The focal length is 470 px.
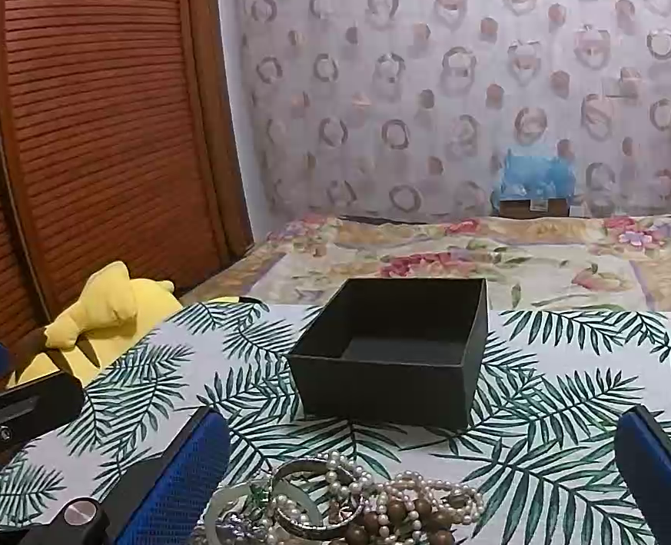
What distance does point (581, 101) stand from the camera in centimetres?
180.7

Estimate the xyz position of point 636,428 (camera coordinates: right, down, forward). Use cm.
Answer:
(6.6, 3.6, 8.7)

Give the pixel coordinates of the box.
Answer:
(396, 351)

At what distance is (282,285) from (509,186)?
1268 mm

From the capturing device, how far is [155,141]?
1268 mm

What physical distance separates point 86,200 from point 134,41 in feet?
1.542

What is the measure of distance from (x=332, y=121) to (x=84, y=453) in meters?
2.133

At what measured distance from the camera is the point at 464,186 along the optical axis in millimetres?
2168

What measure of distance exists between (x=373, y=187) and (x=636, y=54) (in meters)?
1.421

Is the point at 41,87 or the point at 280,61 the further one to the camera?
the point at 280,61

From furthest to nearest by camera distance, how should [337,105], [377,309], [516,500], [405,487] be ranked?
[337,105] > [377,309] > [405,487] > [516,500]

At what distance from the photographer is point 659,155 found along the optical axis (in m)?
1.711

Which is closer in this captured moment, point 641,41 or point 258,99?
point 641,41

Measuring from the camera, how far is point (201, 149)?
1.467 m

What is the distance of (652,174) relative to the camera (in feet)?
5.754

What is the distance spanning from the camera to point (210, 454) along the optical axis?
0.345 ft

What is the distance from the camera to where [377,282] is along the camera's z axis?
428 mm

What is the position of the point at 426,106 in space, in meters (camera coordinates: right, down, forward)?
(0.402, -0.777, 2.086)
